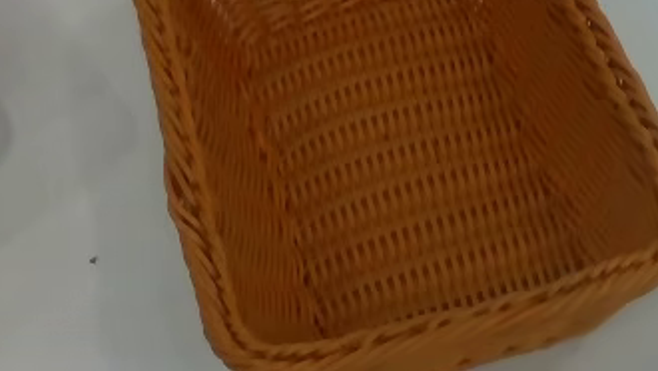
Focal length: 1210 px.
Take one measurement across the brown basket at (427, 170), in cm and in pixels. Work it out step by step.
True size ~ 19.3 cm
Opposite edges: (165, 160), (609, 27)
Apparent size = sqrt((609 - 165)**2 + (160 - 27)**2) = 463 px
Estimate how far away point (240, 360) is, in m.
0.439
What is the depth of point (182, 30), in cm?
54.9
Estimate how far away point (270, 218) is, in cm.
55.2
